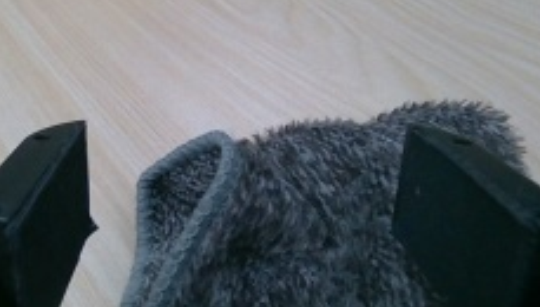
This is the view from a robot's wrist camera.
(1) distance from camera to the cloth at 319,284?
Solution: Around 0.137 metres.
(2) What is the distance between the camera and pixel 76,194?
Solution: Around 0.090 metres.
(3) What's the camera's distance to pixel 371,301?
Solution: Around 0.125 metres.
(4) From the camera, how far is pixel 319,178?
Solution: Around 0.160 metres.
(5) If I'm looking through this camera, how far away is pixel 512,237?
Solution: Around 0.075 metres.
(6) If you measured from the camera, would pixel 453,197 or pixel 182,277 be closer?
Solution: Pixel 453,197.
